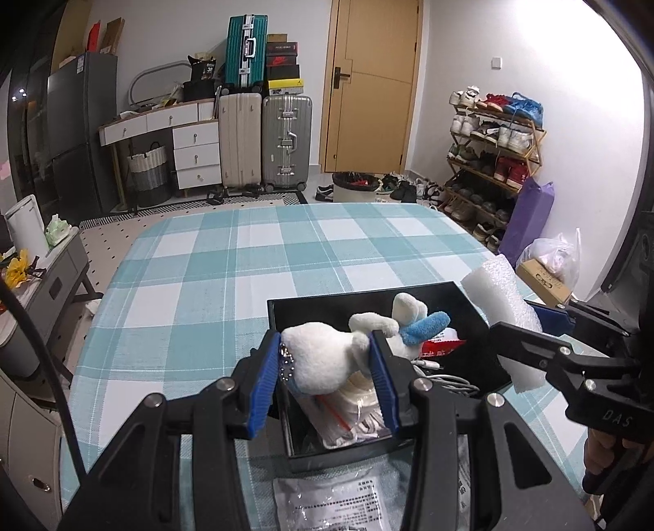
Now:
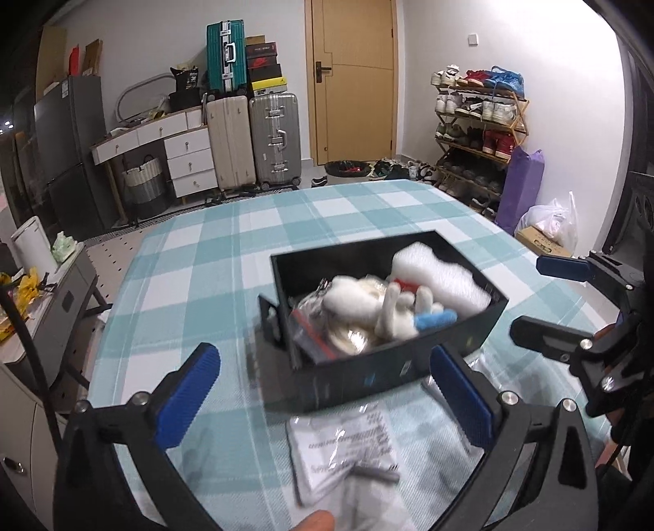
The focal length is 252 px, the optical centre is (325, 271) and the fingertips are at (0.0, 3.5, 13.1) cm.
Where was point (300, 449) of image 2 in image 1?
[286, 511]
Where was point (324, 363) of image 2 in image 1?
[318, 452]
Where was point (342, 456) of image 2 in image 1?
[329, 519]
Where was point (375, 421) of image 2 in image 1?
[367, 488]
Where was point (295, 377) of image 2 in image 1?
[288, 461]
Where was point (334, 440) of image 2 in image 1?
[323, 503]
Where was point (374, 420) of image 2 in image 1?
[366, 487]
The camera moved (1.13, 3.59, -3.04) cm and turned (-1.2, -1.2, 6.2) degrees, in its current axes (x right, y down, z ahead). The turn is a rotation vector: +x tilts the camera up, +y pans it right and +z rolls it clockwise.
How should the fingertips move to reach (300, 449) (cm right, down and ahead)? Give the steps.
Same point in image 1: (286, 511)
Lens distortion: too large to triangulate
Depth ≈ 14.2 cm
Right of the camera ≈ -1.7 cm
Down from the camera ≈ 12.4 cm
Offset = (right, down, depth) - fingertips = (-1.7, 12.4, 14.2) - (0.0, 3.5, 13.1) = (-1.7, 8.9, 1.1) cm
Would the fingertips close on that exact spot? no
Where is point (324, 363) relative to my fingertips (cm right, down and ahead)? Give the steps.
Same point in image 1: (318, 452)
Lens distortion: too large to triangulate
Depth ≈ 13.4 cm
Right of the camera ≈ 0.0 cm
Down from the camera ≈ 5.2 cm
Offset = (right, down, depth) - fingertips = (0.0, 5.2, 13.4) - (0.0, 3.5, 13.1) = (0.0, 1.7, 0.3) cm
Would the fingertips close on that exact spot? maybe
